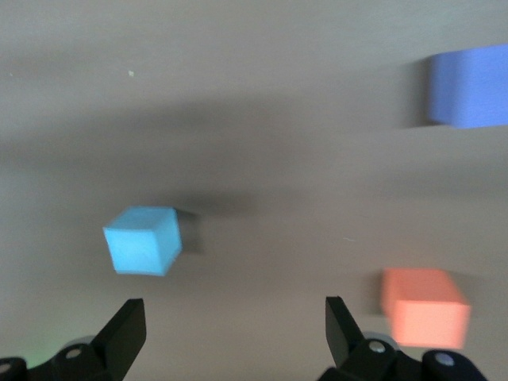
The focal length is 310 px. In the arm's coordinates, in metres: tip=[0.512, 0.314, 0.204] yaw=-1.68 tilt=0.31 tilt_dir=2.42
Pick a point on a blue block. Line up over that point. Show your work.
Blue block: pixel (144, 240)
Going straight down, the gripper lands at: (277, 179)
Offset right in the picture ~ -0.137 m
Offset up in the picture ~ -0.054 m
Picture right, in the arm's axes = (cos(yaw), sin(yaw)) = (cos(-1.68), sin(-1.68)) = (-0.109, -0.994)
Picture up, in the arm's axes = (-sin(yaw), cos(yaw)) = (0.994, -0.109)
Move = offset right * picture right + offset up * picture up = -0.137 * (-0.109, -0.994) + (-0.054) * (0.994, -0.109) = (-0.039, 0.142) m
Goal = tip + move = (0.512, 0.314) + (-0.039, 0.142) = (0.473, 0.456) m
Length of the move = sqrt((-0.039)**2 + 0.142**2) = 0.147 m
Already lined up (within 0.02 m)? 0.147 >= 0.02, so no
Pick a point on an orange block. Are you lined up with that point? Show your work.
Orange block: pixel (425, 309)
Going straight down, the gripper lands at: (277, 179)
Offset right in the picture ~ 0.162 m
Offset up in the picture ~ -0.114 m
Picture right, in the arm's axes = (cos(yaw), sin(yaw)) = (cos(-1.68), sin(-1.68)) = (-0.109, -0.994)
Picture up, in the arm's axes = (-sin(yaw), cos(yaw)) = (0.994, -0.109)
Move = offset right * picture right + offset up * picture up = 0.162 * (-0.109, -0.994) + (-0.114) * (0.994, -0.109) = (-0.131, -0.149) m
Goal = tip + move = (0.512, 0.314) + (-0.131, -0.149) = (0.381, 0.165) m
Length of the move = sqrt((-0.131)**2 + (-0.149)**2) = 0.198 m
Lined up (within 0.02 m)? 0.198 >= 0.02, so no
